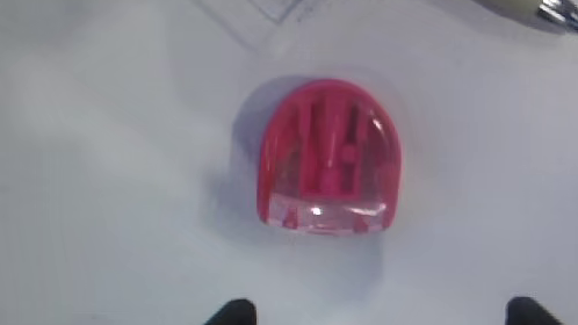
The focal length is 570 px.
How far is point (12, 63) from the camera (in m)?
0.146
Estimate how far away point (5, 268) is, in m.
0.160
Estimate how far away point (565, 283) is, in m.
0.176
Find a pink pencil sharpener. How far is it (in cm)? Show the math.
Pixel: (330, 158)
Opposite edges: (325, 232), (336, 78)
Apparent size = sqrt((336 - 325)^2 + (232 - 78)^2) = 154 px
True size: about 4.0 cm
Distance = focal length * true size / apparent size = 570 * 4.0 / 154 = 14.8 cm
